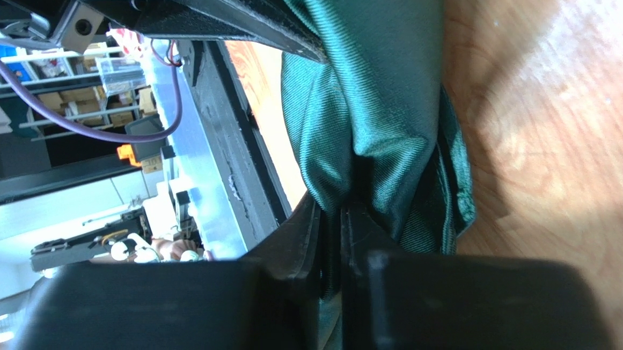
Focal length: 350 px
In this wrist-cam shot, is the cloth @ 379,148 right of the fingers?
yep

